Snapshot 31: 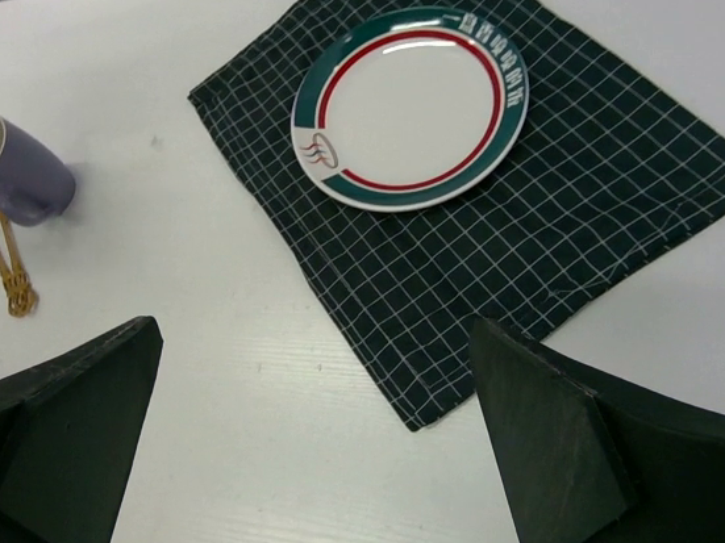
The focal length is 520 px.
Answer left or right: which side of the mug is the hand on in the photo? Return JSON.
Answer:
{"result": "right"}
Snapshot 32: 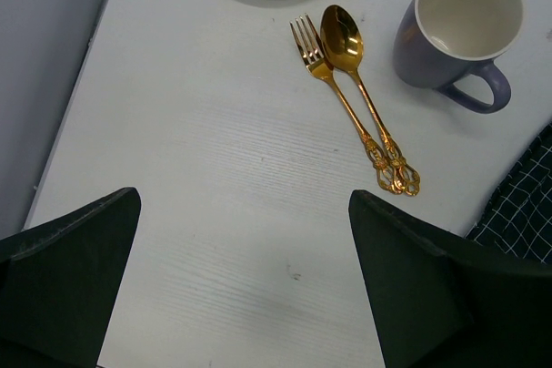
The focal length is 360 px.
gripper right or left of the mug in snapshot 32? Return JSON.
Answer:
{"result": "left"}
